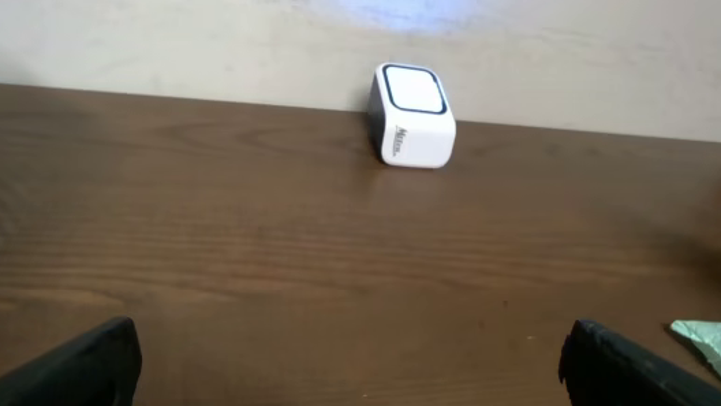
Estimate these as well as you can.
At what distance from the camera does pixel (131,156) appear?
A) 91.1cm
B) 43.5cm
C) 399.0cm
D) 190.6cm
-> B)
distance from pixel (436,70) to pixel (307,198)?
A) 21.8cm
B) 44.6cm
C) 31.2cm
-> C)
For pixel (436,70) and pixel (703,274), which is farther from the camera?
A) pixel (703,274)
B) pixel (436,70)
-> B)
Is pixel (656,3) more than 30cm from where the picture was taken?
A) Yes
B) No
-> A)
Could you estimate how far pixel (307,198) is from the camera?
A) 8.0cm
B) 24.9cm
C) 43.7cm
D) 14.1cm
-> C)
